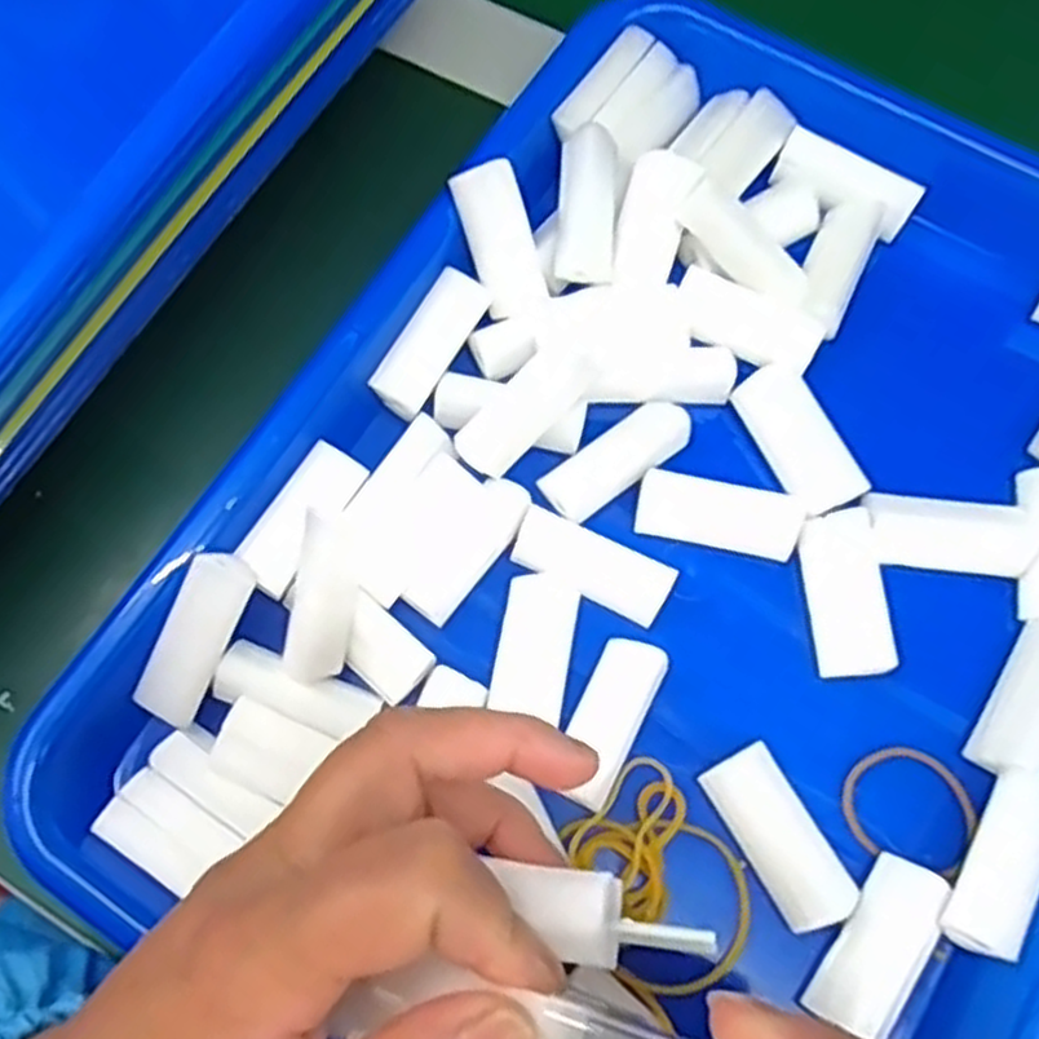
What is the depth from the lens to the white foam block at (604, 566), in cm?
27.0
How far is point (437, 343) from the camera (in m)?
0.283
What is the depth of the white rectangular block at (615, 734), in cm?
25.6
